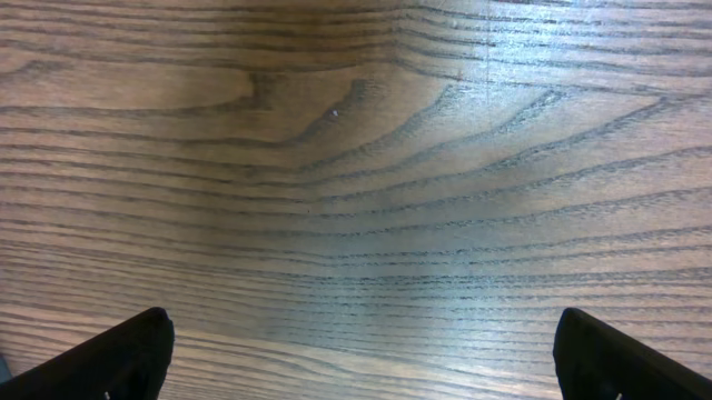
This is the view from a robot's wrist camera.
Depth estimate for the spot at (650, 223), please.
It's about 5.0in away.

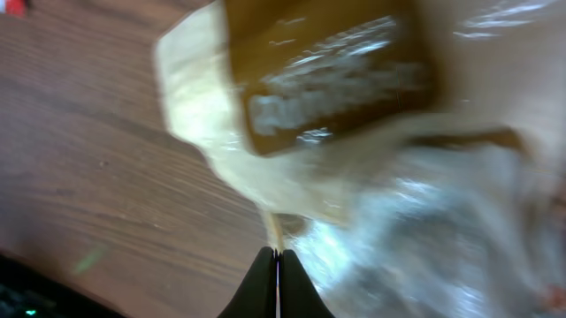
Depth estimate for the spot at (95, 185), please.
It's about 8.8in away.

